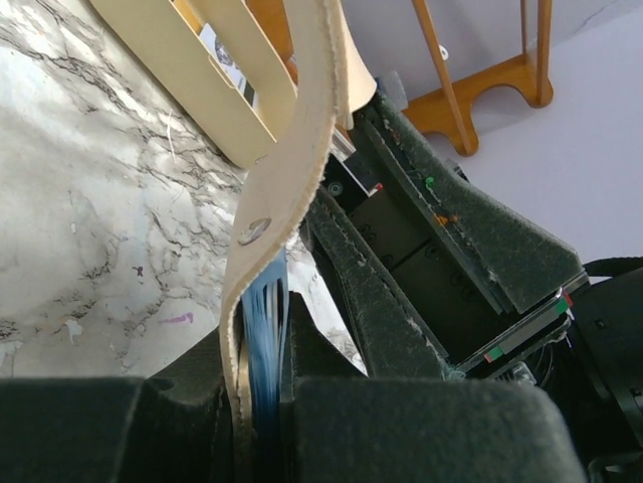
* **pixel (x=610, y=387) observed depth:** 18.2 centimetres
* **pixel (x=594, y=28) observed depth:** 79.2 centimetres
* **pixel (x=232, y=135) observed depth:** 29.3 centimetres
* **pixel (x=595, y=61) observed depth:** 77.5 centimetres
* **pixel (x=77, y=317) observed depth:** 17.1 centimetres
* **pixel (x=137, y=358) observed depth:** 19.2 centimetres
